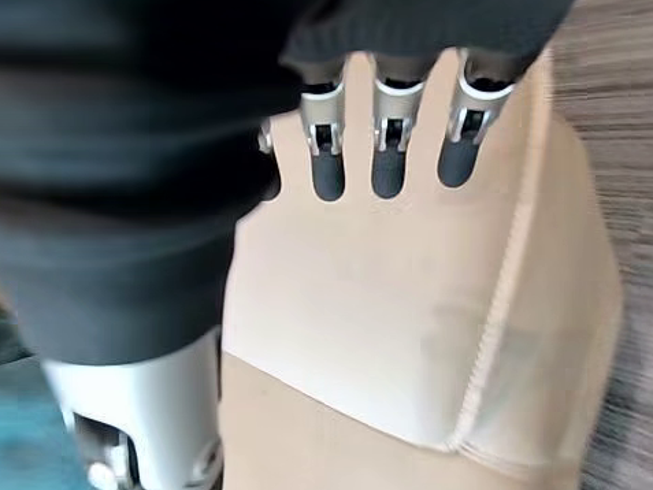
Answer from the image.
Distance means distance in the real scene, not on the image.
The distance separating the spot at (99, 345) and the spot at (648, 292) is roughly 64.5 centimetres.
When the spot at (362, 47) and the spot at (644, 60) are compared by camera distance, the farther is the spot at (644, 60).
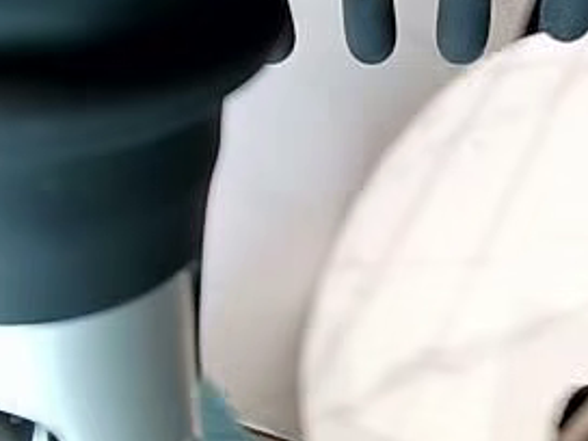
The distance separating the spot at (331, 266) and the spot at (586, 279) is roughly 42.5 centimetres.
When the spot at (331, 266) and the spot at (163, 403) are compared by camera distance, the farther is the spot at (331, 266).
